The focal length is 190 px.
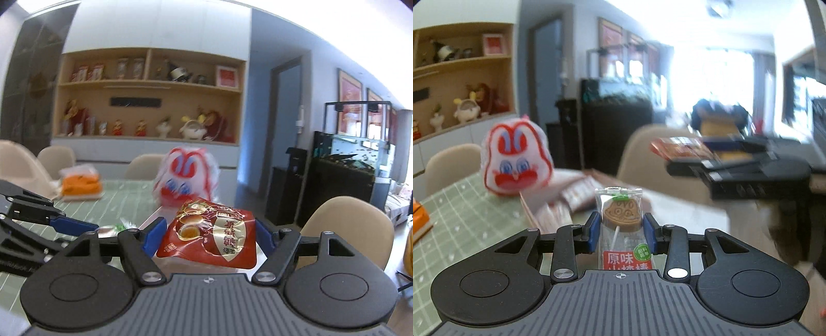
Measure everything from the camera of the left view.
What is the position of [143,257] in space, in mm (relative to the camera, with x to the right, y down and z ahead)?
(-25, 31, 66)

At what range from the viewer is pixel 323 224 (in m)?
0.594

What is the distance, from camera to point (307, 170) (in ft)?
7.099

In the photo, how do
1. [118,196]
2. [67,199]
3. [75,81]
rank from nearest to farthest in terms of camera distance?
[67,199] < [118,196] < [75,81]

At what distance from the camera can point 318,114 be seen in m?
2.076

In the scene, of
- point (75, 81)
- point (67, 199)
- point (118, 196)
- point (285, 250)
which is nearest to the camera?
point (285, 250)

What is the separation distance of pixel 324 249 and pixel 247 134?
122.85 inches

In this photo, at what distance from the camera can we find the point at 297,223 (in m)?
2.302

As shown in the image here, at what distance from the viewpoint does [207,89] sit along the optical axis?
154.0 cm

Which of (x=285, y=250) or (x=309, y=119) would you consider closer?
(x=285, y=250)

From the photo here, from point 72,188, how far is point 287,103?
118.23 inches

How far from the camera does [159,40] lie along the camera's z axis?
1271 mm

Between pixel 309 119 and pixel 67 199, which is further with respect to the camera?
pixel 309 119

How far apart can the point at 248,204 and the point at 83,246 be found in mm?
2913

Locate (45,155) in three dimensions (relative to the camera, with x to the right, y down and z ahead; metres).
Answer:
(-1.254, -0.153, 1.083)

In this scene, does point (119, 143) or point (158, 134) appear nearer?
point (119, 143)

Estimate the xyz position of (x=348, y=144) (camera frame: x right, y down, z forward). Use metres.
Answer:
(1.675, -0.361, 1.843)

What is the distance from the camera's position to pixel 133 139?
140.9cm

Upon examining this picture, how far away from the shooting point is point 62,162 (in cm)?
114.3

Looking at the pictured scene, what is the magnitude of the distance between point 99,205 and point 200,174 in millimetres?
356

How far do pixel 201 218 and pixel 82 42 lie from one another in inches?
74.50

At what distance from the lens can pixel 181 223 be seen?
0.124 meters

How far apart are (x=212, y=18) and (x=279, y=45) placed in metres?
1.231
